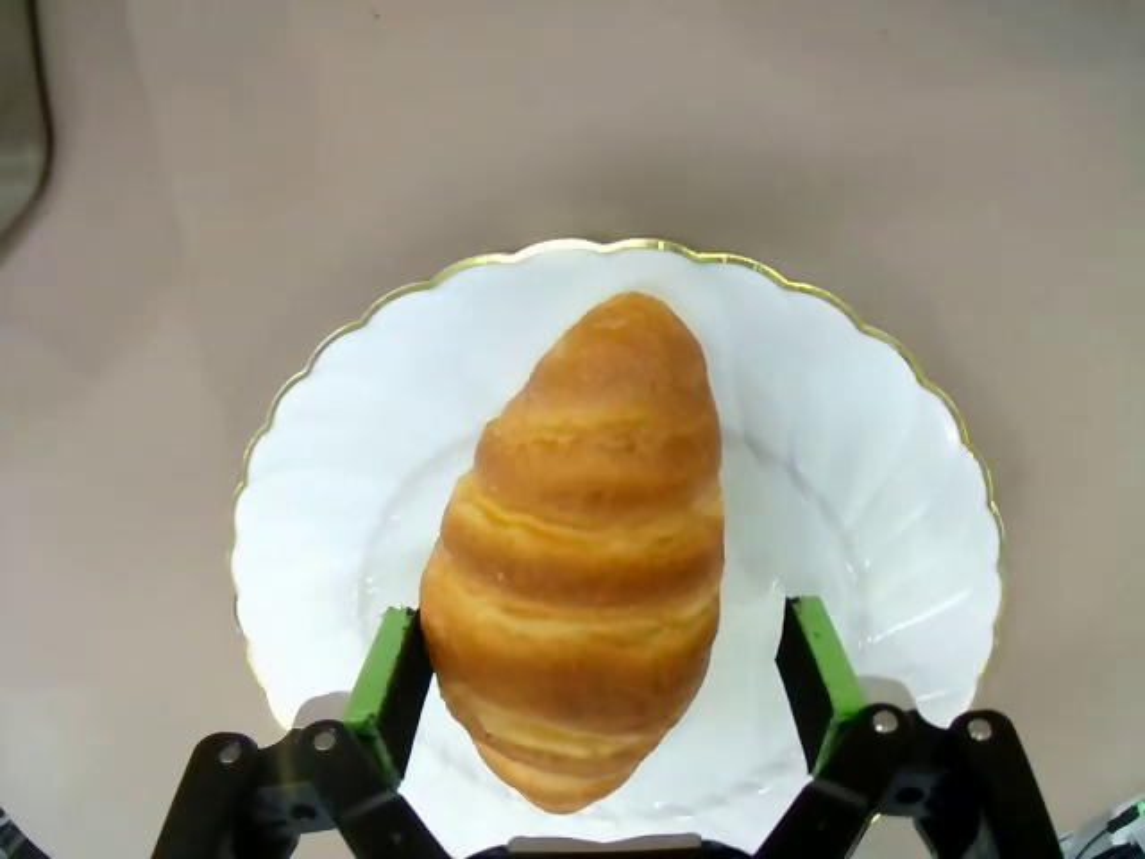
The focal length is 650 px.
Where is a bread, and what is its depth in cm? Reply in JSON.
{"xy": [584, 537], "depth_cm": 11.9}
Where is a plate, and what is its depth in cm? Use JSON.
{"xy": [859, 482], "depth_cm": 14.3}
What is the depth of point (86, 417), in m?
0.178
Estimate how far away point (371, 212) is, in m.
0.147
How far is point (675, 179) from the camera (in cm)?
13.6
